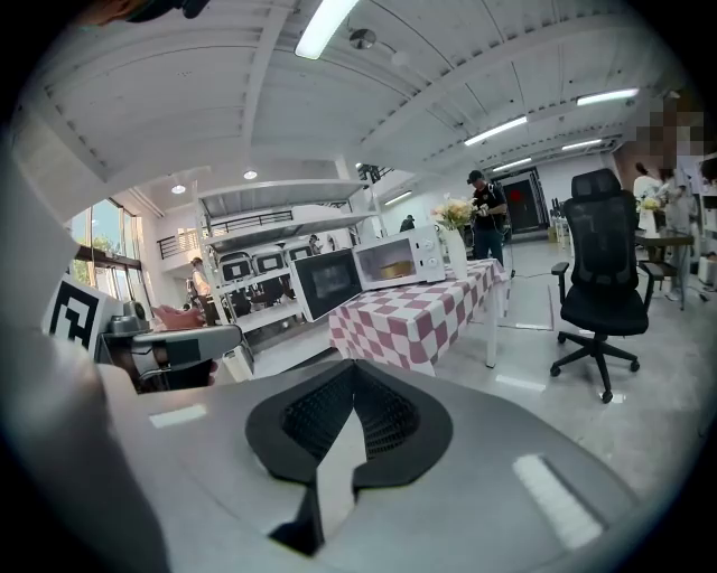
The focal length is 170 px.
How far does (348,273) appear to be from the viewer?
0.833 m

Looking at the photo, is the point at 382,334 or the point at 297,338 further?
the point at 297,338

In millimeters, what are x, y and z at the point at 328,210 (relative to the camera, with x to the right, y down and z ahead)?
(-811, -1999, 4598)

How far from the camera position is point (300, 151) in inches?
80.04

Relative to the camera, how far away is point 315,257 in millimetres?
663

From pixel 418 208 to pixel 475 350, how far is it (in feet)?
14.961

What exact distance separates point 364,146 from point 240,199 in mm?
2308

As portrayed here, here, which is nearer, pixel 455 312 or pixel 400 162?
pixel 455 312

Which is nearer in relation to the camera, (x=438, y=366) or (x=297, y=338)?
(x=438, y=366)

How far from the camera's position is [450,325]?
1.746ft

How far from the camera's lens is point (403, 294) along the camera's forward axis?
2.226ft

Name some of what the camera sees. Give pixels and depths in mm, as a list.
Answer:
- tan container (392, 271): 834 mm

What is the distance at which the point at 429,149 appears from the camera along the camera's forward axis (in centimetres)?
301.5

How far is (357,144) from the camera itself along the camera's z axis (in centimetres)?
255.0

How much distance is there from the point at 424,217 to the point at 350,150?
10.025 feet

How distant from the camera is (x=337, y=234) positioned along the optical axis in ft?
15.213

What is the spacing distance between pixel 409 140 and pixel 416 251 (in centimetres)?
326.6

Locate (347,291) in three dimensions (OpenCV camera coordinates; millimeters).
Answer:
(-45, 51, 800)
